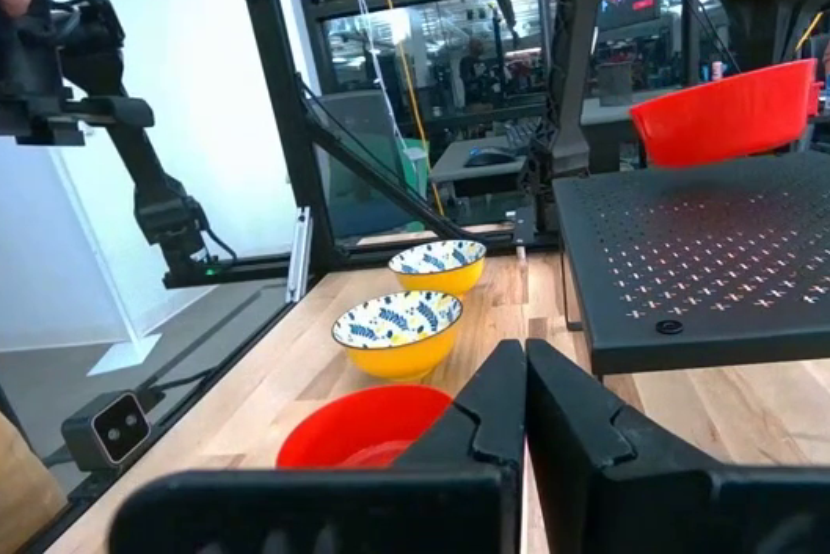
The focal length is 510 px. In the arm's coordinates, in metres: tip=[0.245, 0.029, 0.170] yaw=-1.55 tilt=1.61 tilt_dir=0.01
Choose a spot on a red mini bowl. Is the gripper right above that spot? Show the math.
Red mini bowl: pixel (355, 435)
Where the gripper would land: (548, 504)
Error right in the picture ≈ -0.128 m
Error up in the picture ≈ 0.221 m
Picture right, in the arm's axes = (cos(yaw), sin(yaw)) = (cos(-1.55), sin(-1.55)) = (0.021, -1.000)
Picture up, in the arm's axes = (-sin(yaw), cos(yaw)) = (1.000, 0.021)
Move = error right * picture right + error up * picture up = -0.128 * (0.021, -1.000) + 0.221 * (1.000, 0.021) = (0.218, 0.133) m
Target = tip + move = (0.245, 0.029) + (0.218, 0.133) = (0.463, 0.162) m
Distance to move = sqrt(0.218^2 + 0.133^2) = 0.255 m
Lined up (within 0.02 m)? 0.255 >= 0.02, so no
